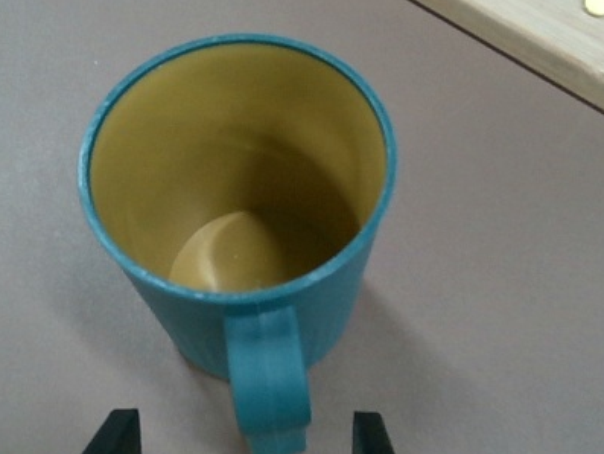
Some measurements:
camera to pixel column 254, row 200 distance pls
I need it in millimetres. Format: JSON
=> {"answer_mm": 243}
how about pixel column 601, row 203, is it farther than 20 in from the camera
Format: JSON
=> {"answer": false}
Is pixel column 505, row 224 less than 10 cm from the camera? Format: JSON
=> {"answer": false}
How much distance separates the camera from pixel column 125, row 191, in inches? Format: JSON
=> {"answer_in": 7}
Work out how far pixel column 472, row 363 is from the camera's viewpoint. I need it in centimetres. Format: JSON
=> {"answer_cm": 22}
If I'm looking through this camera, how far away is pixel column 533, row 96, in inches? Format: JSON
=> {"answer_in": 11}
